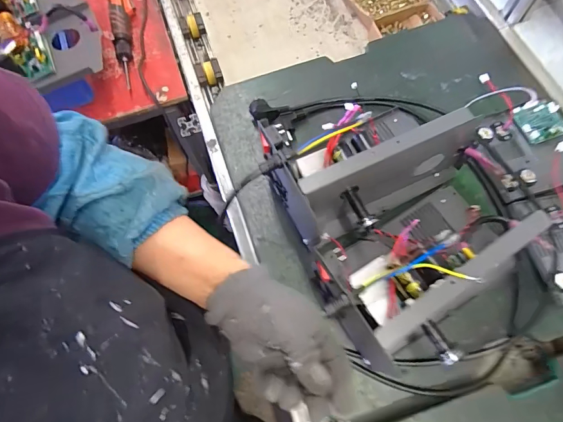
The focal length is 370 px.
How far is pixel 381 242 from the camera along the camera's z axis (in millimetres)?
564

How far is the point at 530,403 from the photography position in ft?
1.663

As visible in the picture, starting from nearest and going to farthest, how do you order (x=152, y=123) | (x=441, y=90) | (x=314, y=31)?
(x=441, y=90)
(x=152, y=123)
(x=314, y=31)

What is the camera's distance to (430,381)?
20.41 inches

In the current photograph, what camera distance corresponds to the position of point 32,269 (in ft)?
0.614

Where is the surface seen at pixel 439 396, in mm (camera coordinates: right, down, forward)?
(213, 249, 504)

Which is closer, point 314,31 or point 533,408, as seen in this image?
point 533,408

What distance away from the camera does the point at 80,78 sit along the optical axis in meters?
0.663

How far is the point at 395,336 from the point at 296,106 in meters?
0.449

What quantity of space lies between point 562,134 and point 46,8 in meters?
0.942

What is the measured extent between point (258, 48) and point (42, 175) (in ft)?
2.262

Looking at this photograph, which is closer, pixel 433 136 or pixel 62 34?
pixel 433 136

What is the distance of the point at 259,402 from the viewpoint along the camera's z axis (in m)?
1.193

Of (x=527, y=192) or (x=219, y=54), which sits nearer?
(x=527, y=192)

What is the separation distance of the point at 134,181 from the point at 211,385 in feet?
0.711

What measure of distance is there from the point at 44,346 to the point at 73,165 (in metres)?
0.181

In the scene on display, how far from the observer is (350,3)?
844 mm

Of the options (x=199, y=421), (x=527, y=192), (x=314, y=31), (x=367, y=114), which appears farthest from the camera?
(x=314, y=31)

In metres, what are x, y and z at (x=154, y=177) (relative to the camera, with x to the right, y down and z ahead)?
(-0.110, -0.029, 0.314)

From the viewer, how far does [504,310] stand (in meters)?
0.535

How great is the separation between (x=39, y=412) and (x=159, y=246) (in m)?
0.175

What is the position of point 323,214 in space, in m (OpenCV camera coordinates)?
(0.065, 0.005, 0.571)

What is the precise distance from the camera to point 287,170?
0.442 meters
